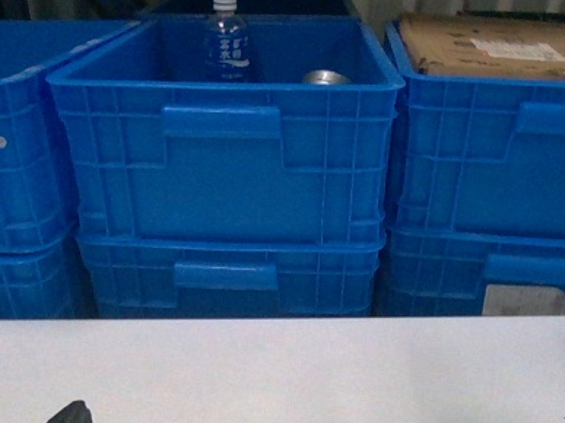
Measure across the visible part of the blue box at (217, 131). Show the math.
True size ≈ 29.2 cm
Endpoints: (67, 131), (389, 131)
Apparent size = 389 − 67 = 322 px
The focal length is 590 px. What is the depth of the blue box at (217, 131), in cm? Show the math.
Distance from the camera = focal length × true size ÷ apparent size = 590 × 29.2 ÷ 322 = 53.5 cm
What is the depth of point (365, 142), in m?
0.539
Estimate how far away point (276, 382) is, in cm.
49.3
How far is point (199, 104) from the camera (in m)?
0.516
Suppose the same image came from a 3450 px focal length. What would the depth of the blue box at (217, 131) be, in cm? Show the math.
Distance from the camera = focal length × true size ÷ apparent size = 3450 × 29.2 ÷ 322 = 312.9 cm
